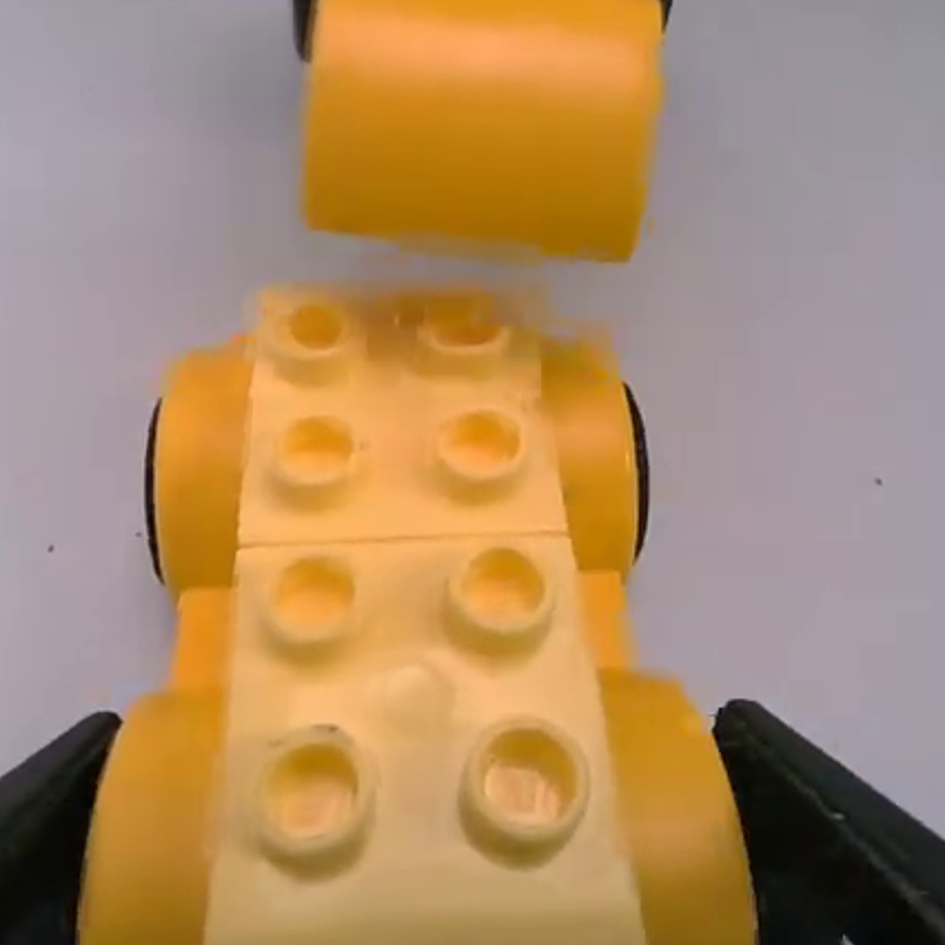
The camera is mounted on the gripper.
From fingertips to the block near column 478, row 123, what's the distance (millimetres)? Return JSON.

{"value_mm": 66}

